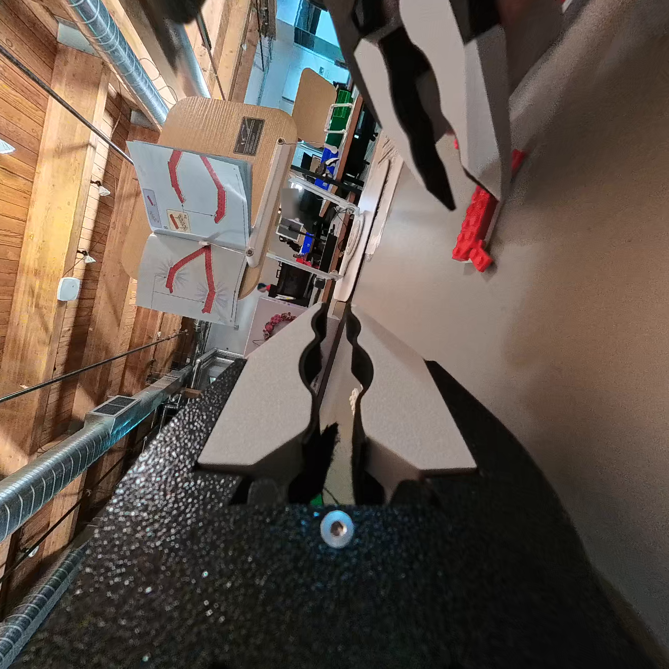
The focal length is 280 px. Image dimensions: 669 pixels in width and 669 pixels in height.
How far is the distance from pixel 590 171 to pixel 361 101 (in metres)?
1.883

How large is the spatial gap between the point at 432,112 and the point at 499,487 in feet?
0.619

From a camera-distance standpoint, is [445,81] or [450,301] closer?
[445,81]

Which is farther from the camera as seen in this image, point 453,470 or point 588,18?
point 588,18

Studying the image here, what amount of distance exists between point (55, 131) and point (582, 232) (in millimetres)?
4180

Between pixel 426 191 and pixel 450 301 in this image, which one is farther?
pixel 426 191

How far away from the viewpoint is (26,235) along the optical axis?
272.7cm

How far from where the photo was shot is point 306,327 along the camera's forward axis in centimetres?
11.2

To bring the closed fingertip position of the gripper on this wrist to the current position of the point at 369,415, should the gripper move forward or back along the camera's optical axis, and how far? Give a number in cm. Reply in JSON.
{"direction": "back", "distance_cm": 7.6}

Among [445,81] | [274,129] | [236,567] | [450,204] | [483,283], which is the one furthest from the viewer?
[274,129]

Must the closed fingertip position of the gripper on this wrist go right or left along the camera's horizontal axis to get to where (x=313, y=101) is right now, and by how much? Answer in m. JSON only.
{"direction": "left", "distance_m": 0.124}

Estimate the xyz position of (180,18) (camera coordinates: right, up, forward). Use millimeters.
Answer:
(-65, 133, 119)

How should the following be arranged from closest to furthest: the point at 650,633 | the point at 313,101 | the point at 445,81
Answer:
the point at 650,633, the point at 445,81, the point at 313,101

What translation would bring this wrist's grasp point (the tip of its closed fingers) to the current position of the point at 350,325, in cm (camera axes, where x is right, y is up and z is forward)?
(0.7, -1.1, -3.1)

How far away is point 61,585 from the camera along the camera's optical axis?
390.0 centimetres

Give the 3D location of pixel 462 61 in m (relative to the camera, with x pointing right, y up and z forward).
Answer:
(0.048, 0.104, 0.106)

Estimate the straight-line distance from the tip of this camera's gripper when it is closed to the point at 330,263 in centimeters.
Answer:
162.0

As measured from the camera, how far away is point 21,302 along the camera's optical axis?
2.804 metres

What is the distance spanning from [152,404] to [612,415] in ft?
19.358

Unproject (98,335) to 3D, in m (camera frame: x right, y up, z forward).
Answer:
(-3.415, -0.013, 4.067)

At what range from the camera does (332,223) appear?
211.8 cm

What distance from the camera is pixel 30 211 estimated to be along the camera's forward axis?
2706mm

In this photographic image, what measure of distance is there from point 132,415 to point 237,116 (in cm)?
487.9

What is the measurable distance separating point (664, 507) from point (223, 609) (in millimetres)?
101

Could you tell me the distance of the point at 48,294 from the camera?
2.835 metres

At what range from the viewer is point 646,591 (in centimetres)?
6.8

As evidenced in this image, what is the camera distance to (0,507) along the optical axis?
2.243 metres
